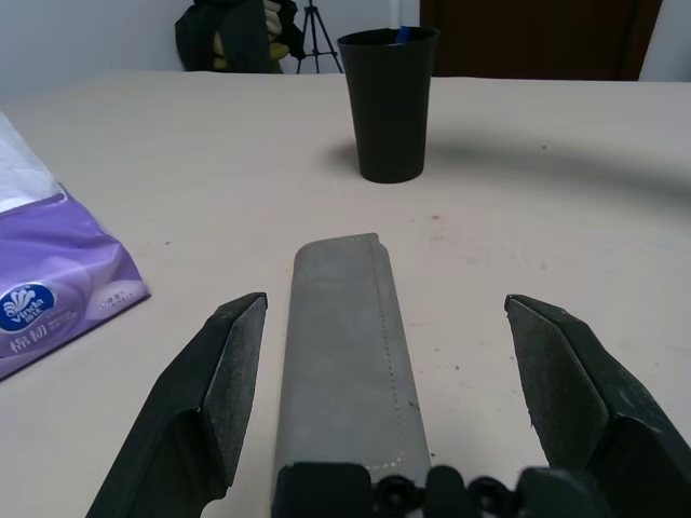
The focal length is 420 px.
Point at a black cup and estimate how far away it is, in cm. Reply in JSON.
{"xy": [387, 72], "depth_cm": 31.3}
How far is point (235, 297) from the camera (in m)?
0.269
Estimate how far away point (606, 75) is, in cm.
166.7
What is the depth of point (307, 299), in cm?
21.8
